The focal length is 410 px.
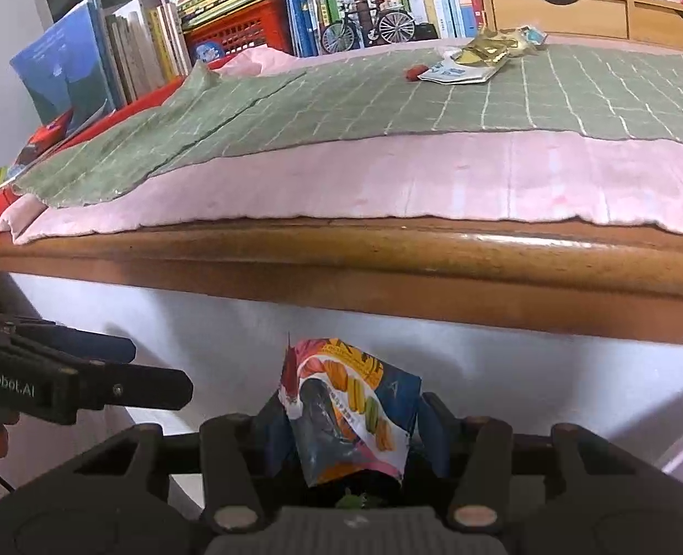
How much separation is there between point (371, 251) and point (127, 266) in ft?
0.692

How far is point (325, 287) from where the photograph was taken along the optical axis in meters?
0.215

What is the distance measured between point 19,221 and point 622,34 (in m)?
0.873

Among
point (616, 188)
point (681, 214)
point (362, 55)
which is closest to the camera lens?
point (681, 214)

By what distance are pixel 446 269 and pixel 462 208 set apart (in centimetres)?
2.8

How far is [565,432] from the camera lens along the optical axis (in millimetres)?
78

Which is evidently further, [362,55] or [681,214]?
[362,55]

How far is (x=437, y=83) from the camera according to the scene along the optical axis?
1.032ft

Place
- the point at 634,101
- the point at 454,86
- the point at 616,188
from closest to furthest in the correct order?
the point at 616,188, the point at 634,101, the point at 454,86

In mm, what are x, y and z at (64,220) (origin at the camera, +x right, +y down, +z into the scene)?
(-242, -53, 298)

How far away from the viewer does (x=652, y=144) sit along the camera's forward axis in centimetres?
16.7

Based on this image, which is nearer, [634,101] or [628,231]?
[628,231]

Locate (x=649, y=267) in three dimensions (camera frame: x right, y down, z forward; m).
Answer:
(0.121, -0.006, 0.129)

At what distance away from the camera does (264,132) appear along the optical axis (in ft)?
0.994

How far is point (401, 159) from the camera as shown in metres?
0.208

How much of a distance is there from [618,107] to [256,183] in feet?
0.792

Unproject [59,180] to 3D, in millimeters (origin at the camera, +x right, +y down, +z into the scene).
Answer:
(-306, -109, 361)

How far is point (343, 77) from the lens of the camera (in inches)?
16.23

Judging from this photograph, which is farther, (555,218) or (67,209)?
(67,209)

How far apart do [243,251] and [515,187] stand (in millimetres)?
137

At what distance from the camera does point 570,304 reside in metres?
0.164

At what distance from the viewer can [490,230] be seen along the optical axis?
0.510 ft

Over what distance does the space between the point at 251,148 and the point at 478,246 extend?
189mm
